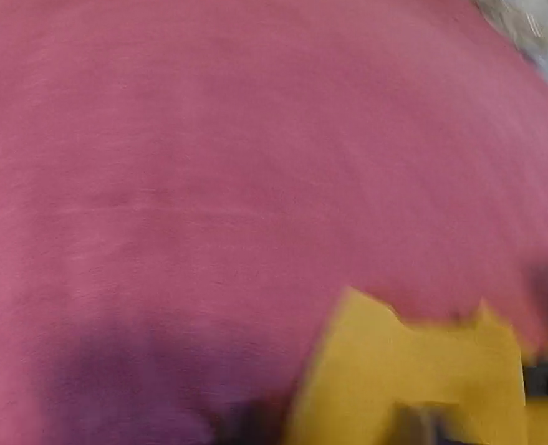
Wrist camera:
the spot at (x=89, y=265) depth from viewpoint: 168 millimeters
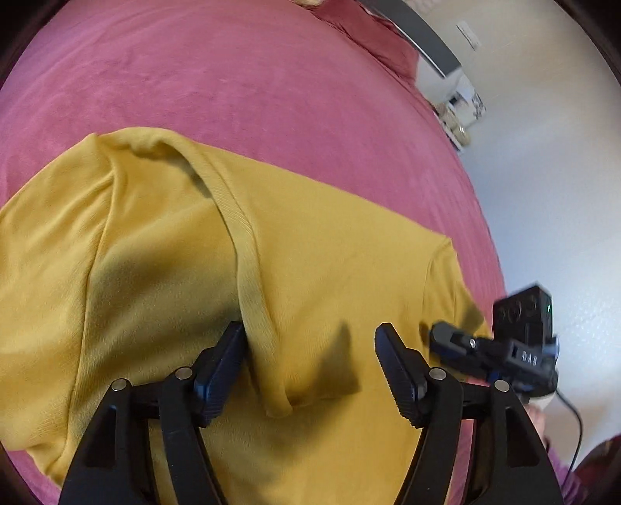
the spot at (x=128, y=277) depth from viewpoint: 91 millimeters
